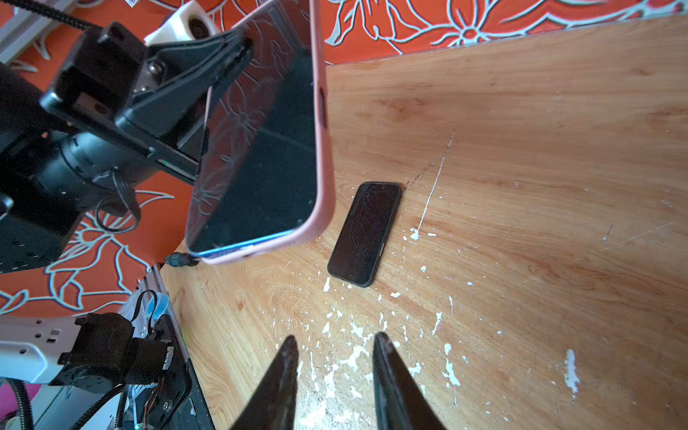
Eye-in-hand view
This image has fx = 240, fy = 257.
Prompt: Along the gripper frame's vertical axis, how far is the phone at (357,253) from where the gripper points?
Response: 11.6cm down

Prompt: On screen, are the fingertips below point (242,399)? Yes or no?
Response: No

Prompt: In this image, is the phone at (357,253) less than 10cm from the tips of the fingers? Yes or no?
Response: No

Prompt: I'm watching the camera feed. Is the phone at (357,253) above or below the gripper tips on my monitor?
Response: Above

